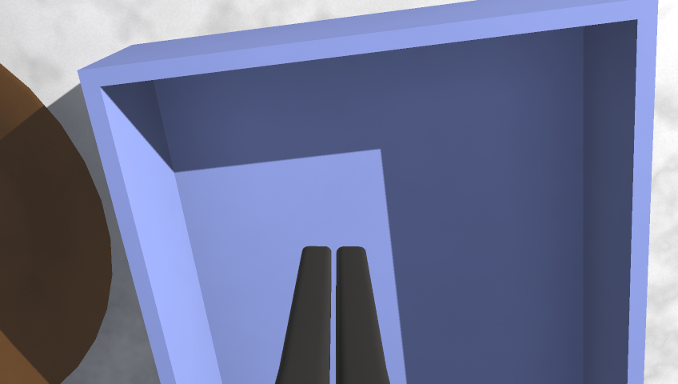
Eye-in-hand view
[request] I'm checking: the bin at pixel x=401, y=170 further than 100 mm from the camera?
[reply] yes
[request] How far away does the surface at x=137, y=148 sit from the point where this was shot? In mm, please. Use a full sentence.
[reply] The surface at x=137, y=148 appears at a camera distance of 274 mm.
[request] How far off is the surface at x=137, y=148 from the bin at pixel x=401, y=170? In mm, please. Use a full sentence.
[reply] The distance from the bin at pixel x=401, y=170 to the surface at x=137, y=148 is 119 mm.
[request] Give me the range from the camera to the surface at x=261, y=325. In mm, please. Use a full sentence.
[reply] Looking through the camera, the surface at x=261, y=325 is about 346 mm away.
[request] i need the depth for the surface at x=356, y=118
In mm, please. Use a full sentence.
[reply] Measured from the camera, the surface at x=356, y=118 is 306 mm away.
